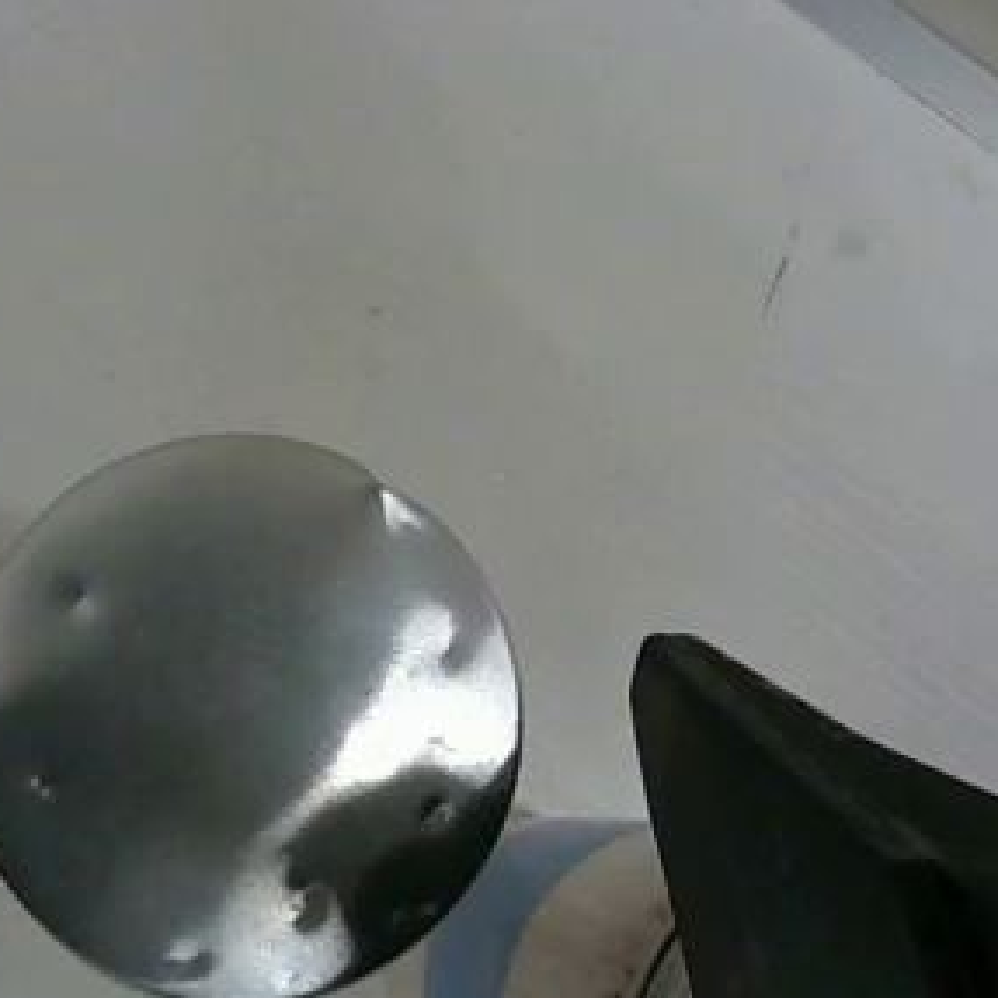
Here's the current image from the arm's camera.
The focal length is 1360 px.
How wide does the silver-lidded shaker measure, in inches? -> 2.2 inches
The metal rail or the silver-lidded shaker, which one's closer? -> the silver-lidded shaker
